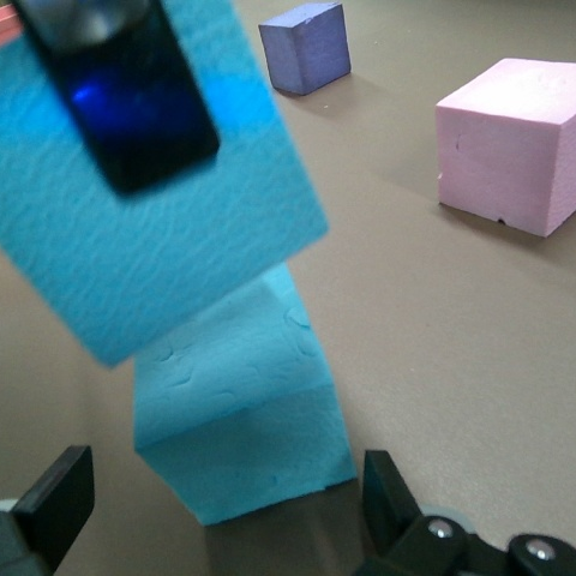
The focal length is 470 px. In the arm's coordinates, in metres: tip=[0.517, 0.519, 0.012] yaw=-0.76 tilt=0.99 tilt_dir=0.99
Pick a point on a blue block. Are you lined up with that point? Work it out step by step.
Blue block: at (238, 419)
Spot straight below the gripper: (232, 458)
Error right in the image ≈ 0.013 m
Error up in the image ≈ -0.006 m (as if seen from straight overhead; perspective puts the point's pixel above the landing spot)
Image right, in the arm's axes = (cos(yaw), sin(yaw)) = (cos(-0.76), sin(-0.76)) = (0.725, -0.689)
Image up, in the arm's axes = (-sin(yaw), cos(yaw)) = (0.689, 0.725)
Move = error right · image right + error up · image up = 0.013 · (0.725, -0.689) + (-0.006) · (0.689, 0.725) = (0.005, -0.013) m
Goal = tip + move = (0.517, 0.519) + (0.005, -0.013) = (0.522, 0.506) m
Length of the move = √(0.005² + (-0.013)²) = 0.014 m
Lined up (within 0.02 m)? 0.014 < 0.02, so yes
